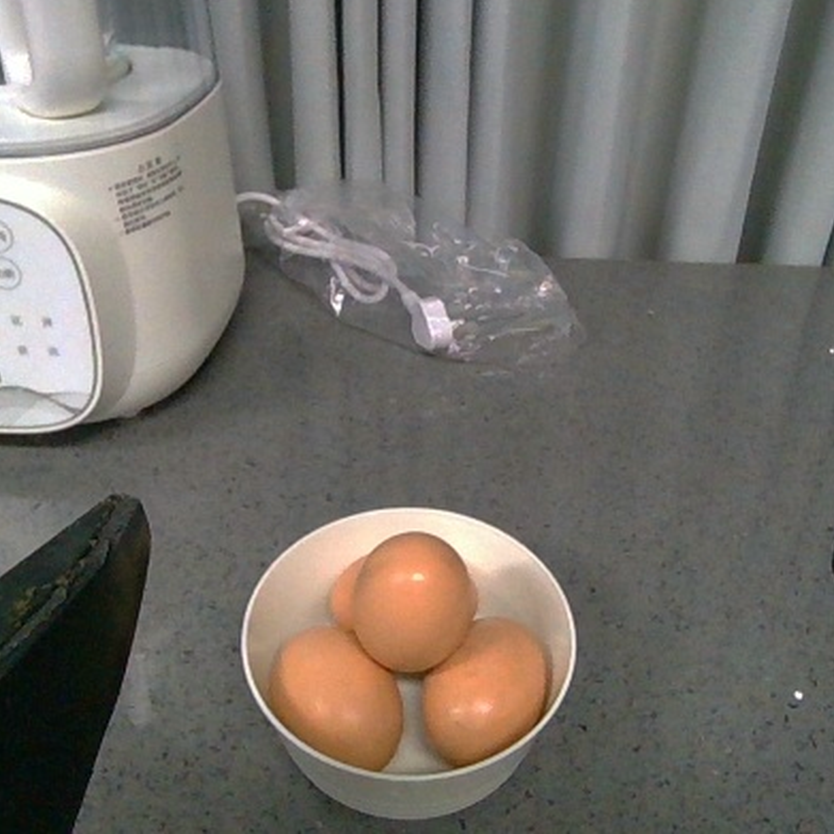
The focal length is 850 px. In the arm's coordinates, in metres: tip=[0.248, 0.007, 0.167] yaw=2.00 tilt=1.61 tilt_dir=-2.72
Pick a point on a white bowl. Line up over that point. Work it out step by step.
White bowl: pixel (399, 790)
Going straight down, the gripper lands: below the picture
Gap right in the picture ≈ -0.015 m
Gap up in the picture ≈ 0.088 m
Picture right, in the arm's axes = (cos(yaw), sin(yaw)) = (cos(2.00), sin(2.00)) = (-0.416, 0.909)
Picture up, in the arm's axes = (-sin(yaw), cos(yaw)) = (-0.909, -0.416)
Move = gap right × picture right + gap up × picture up = -0.015 × (-0.416, 0.909) + 0.088 × (-0.909, -0.416) = (-0.074, -0.050) m
New position = tip + move = (0.248, 0.007) + (-0.074, -0.050) = (0.174, -0.043) m
Length of the move = √((-0.074)² + (-0.050)²) = 0.089 m
Already lined up (within 0.02 m)? 0.089 ≥ 0.02, so no
